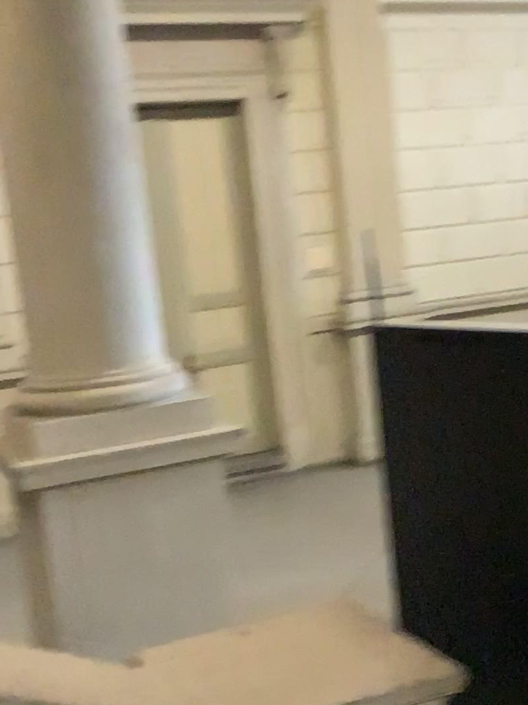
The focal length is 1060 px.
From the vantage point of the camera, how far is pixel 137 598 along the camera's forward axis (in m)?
4.18

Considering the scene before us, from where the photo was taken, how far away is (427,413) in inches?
82.7

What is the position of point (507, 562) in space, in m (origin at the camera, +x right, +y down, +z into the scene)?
(0.44, 0.38, 1.90)

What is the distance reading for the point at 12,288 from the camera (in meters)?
4.15

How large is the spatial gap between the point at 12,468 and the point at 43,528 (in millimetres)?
255

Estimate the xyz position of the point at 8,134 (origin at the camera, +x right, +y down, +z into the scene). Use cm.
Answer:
(-95, -81, 408)

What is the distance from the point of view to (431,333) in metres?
2.05

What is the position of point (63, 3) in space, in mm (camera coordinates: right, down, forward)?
(-742, -1289, 4056)

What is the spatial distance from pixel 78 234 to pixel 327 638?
8.40 feet

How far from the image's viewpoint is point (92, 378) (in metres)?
4.15

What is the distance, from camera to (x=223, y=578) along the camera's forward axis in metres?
4.35

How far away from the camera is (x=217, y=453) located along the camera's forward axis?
4224 mm

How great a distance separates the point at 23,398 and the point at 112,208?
807mm

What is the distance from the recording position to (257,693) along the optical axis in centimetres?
168

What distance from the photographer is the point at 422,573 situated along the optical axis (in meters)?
2.18
